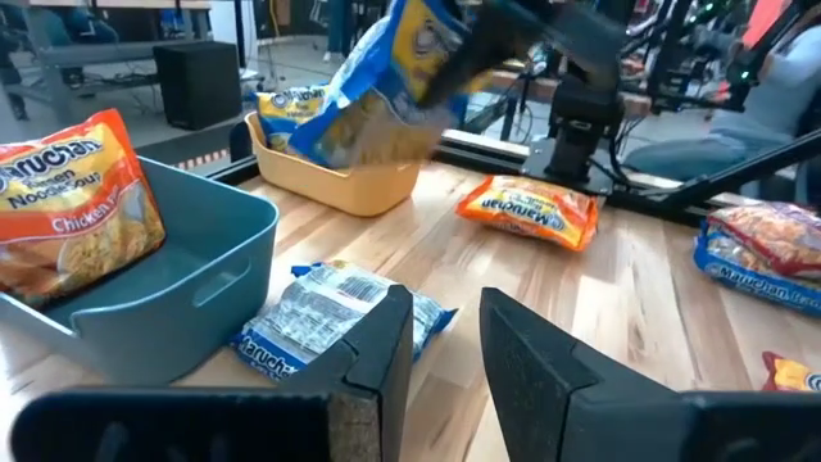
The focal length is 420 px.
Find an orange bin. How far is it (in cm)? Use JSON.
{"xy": [341, 180], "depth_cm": 45.3}
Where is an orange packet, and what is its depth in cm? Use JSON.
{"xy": [77, 193], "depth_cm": 31.3}
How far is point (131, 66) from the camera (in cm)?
359.2
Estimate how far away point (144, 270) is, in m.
0.346
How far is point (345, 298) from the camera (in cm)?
30.1
